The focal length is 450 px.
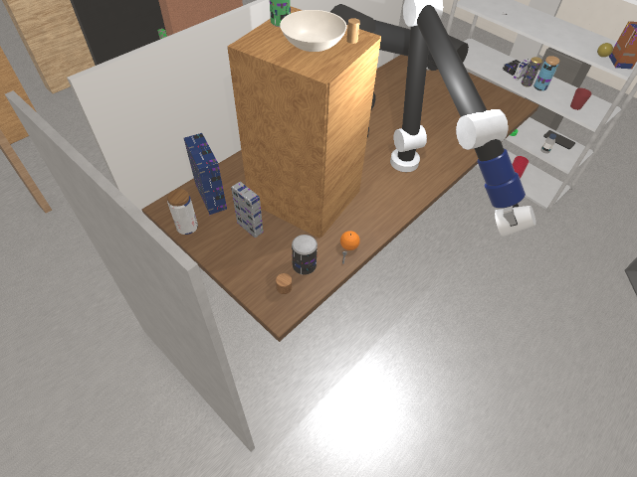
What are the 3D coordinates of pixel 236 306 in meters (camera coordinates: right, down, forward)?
(-0.369, 0.307, 2.039)

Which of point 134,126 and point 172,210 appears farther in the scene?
point 134,126

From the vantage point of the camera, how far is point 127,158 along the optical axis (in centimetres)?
150.8

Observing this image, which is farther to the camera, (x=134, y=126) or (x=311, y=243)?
(x=134, y=126)

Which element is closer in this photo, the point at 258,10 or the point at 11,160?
the point at 258,10

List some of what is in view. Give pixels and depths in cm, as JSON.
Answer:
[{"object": "box", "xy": [206, 173], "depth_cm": 138.0}, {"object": "bowl", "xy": [313, 29], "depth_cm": 116.2}, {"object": "cylinder", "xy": [284, 283], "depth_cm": 130.3}]

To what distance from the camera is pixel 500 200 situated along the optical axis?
112.7 centimetres

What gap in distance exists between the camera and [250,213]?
137.2 centimetres

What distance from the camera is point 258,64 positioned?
3.617 ft

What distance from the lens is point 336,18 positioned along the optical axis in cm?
113.7

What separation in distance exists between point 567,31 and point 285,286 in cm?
181.8

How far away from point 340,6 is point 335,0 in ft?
1.532

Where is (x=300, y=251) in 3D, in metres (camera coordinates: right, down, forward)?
(-0.053, 0.038, 1.293)

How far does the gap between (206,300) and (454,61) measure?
870 millimetres

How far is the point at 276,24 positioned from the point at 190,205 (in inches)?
22.58

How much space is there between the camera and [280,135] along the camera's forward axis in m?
1.235

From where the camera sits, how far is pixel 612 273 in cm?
221.0

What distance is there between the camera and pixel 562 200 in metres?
2.514
